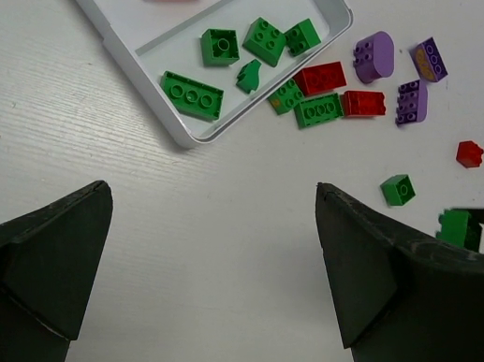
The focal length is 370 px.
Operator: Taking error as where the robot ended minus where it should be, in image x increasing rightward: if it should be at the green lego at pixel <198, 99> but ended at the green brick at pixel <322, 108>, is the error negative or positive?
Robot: positive
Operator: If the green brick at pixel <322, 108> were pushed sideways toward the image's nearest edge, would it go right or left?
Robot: right
